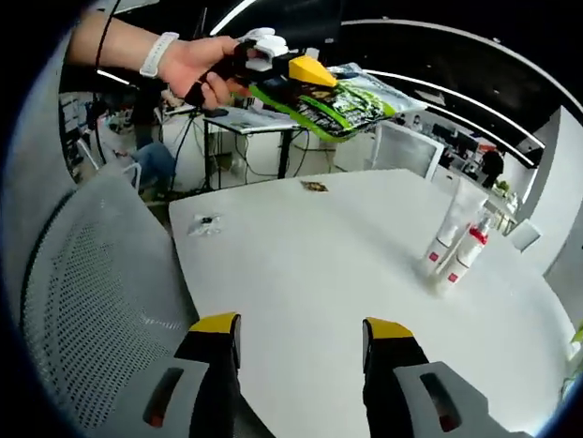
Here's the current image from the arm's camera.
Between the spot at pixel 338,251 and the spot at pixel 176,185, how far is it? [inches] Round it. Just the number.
64
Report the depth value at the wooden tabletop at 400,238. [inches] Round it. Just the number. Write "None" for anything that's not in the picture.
None
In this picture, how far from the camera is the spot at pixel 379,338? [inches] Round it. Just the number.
3
